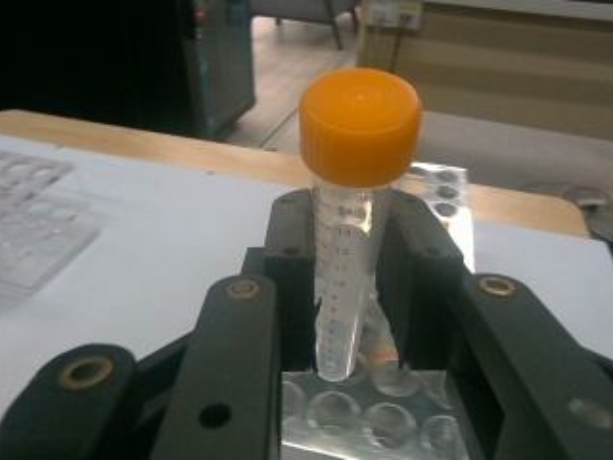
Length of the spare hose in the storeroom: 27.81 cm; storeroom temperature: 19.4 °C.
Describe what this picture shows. A dark gripper holds a clear graduated tube with an orange screw cap above a rack with round holes on a white-topped table.
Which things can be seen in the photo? A capped clear tube, a dark gripper, a rack with round holes, a clear plastic rack or tray at the left, and a table.
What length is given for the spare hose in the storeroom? The spare hose is listed as 27.81 cm long.
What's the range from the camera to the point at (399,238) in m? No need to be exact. 0.08
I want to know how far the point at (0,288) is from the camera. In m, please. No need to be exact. 0.33
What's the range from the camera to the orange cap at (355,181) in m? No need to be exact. 0.06
